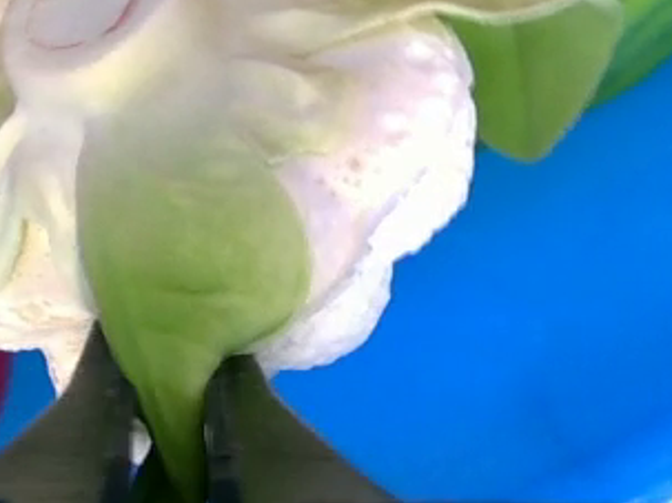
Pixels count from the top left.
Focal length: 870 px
Checking: how far is pixel [466, 76] from my camera right now (m)? Roughly is fine. Just the number.

0.14

If I'm looking through this camera, how far away is pixel [637, 138] (m)? Roughly is fine. Just the number.

0.20

What's the distance from my viewpoint to pixel [435, 289] (m)? Roughly is fine. Just the number.

0.19

Say the depth of pixel [406, 185]. In m, please. Roughly is fine. Just the number.

0.13

What's the depth to pixel [65, 18] (m)? Roughly is fine. Just the number.

0.13

Roughly how far is pixel [435, 289] from pixel [466, 76] in the actual scene (m)? Roughly is fine. Just the number.

0.06

Find the depth of pixel [29, 140]. In m, please. Roughly is fine. Just the number.

0.13

